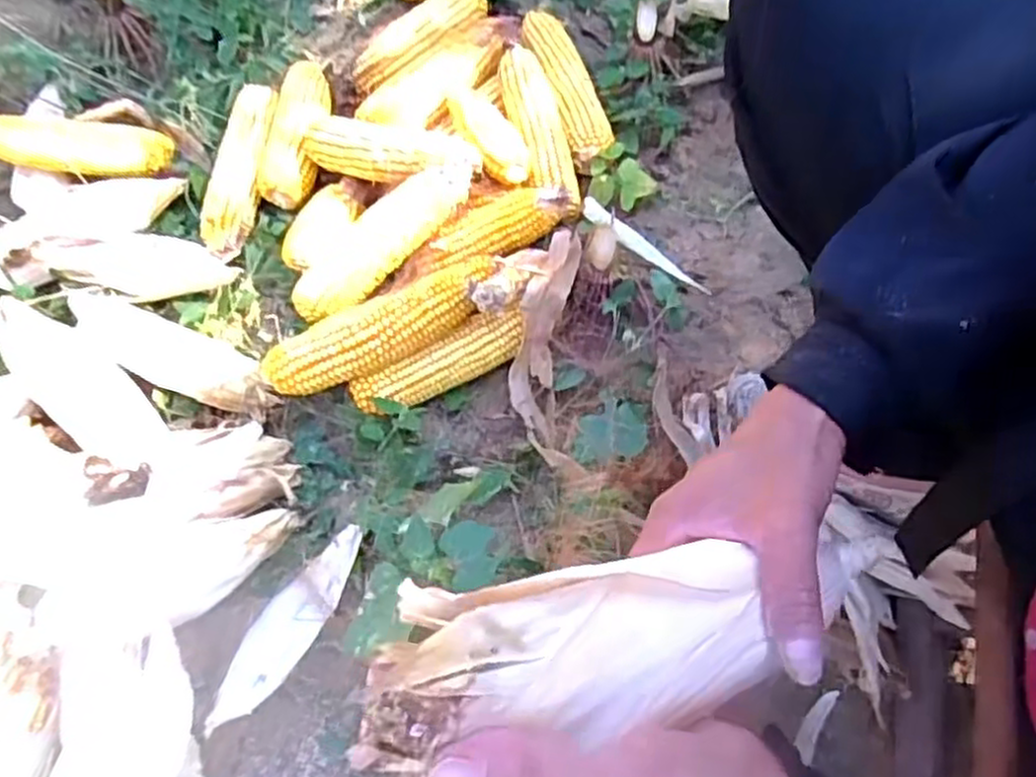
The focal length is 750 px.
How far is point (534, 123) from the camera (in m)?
0.742
